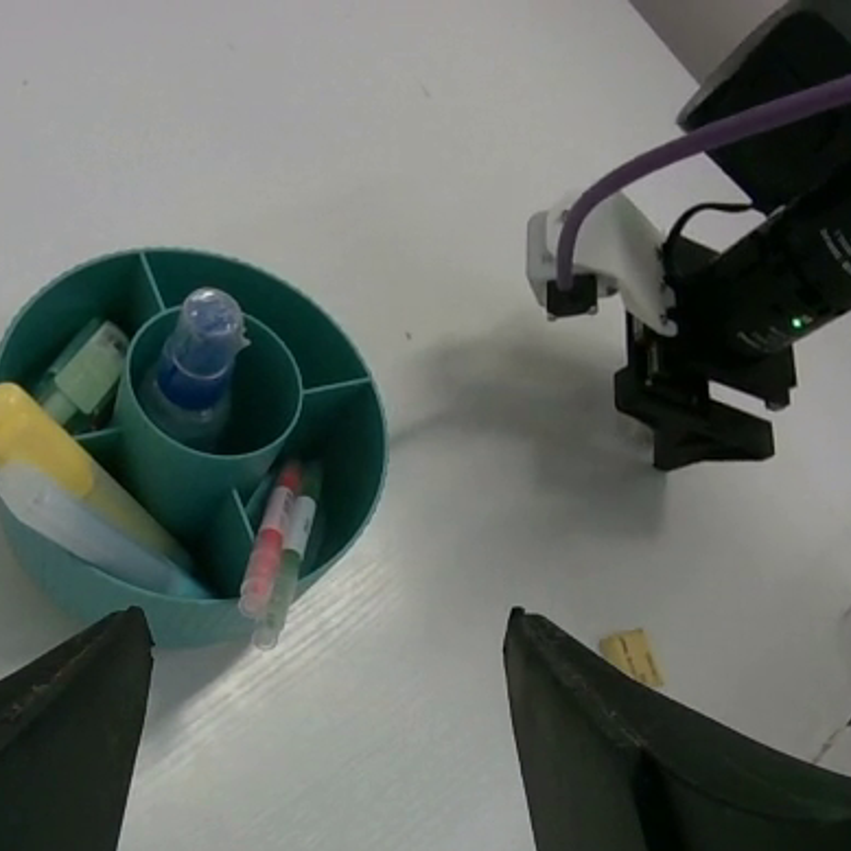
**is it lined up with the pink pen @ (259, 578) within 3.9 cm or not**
Nope.

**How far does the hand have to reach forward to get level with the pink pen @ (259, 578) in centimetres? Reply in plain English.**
The pink pen @ (259, 578): 8.0 cm.

